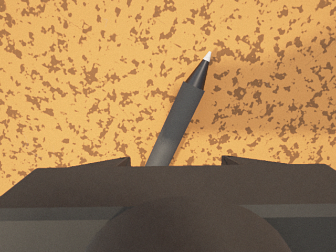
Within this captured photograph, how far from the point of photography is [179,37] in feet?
0.523

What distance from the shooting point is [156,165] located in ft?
0.548

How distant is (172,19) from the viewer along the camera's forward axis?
0.514 feet

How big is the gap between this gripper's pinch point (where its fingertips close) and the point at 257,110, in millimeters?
84

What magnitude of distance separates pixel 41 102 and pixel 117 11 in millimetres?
93

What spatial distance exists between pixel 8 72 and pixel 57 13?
0.198 feet

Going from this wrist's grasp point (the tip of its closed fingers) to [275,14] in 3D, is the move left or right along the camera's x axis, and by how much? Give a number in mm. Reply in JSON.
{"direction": "right", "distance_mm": 72}

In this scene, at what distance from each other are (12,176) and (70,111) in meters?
0.083

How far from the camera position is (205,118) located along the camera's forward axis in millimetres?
175

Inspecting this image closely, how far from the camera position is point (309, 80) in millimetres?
166

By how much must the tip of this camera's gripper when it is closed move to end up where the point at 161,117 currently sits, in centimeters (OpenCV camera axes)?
(-1.0, -2.9, 4.1)

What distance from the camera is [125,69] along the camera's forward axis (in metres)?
0.166

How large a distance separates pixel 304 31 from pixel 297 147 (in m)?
0.090

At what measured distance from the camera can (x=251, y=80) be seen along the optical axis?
16.6 centimetres

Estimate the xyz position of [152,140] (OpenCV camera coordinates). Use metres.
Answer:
(-0.013, 0.012, 0.180)

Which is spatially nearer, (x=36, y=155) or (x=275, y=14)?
(x=275, y=14)

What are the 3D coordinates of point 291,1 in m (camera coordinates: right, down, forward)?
(0.087, -0.087, 0.152)

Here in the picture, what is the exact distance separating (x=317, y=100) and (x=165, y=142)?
0.124m

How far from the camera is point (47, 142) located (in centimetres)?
18.3

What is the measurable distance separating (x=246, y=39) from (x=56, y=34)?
0.460 feet

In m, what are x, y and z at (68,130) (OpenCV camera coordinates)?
(-0.083, 0.004, 0.180)

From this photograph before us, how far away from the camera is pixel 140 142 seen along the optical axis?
181 millimetres
